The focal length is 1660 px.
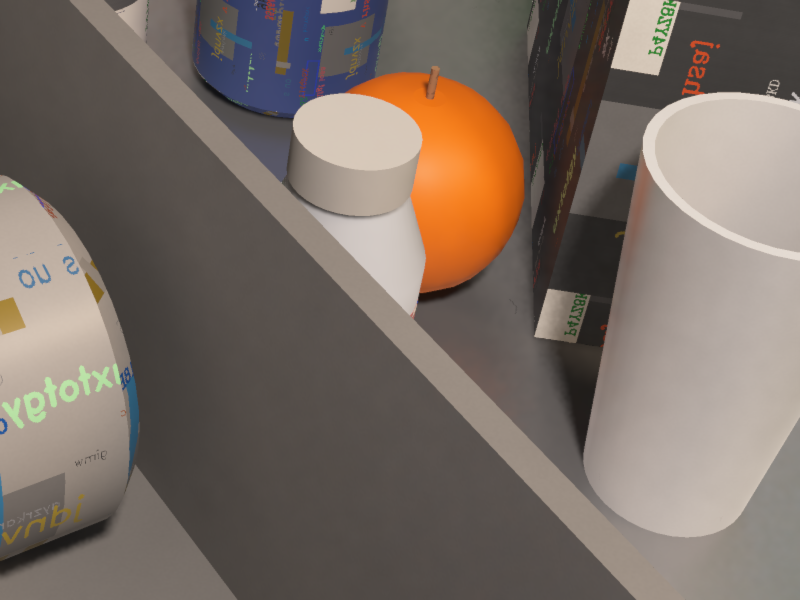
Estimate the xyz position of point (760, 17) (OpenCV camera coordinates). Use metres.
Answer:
(0.094, -0.074, 0.433)

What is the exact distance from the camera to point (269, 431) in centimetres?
37.0

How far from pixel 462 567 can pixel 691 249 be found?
110 mm

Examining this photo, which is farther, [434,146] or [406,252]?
[434,146]

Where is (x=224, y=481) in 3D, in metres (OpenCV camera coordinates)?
(-0.042, 0.044, 0.397)

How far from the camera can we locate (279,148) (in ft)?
1.845

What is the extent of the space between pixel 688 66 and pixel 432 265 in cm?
9.5

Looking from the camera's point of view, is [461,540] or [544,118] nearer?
[461,540]

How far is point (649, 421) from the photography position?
43.0cm

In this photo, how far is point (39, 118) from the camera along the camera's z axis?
1.392 feet

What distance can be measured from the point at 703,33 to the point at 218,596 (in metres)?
0.192

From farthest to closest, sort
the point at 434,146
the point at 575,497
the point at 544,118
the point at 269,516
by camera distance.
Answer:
the point at 544,118, the point at 434,146, the point at 269,516, the point at 575,497

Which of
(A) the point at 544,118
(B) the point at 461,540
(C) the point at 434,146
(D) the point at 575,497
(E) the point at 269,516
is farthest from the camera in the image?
(A) the point at 544,118

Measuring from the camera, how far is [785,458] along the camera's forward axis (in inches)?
19.13

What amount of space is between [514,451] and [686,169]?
0.159 m

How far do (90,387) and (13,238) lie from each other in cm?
3.7

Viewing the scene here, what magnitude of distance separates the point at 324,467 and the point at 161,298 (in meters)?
0.069

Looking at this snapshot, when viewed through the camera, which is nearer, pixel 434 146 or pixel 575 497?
pixel 575 497

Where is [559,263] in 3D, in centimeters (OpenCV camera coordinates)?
(4.7, -1.1, 48.9)

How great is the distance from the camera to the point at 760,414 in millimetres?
419

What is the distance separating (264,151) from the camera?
560 mm

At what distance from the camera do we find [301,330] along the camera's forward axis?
0.344m

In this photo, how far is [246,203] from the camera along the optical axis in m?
0.348
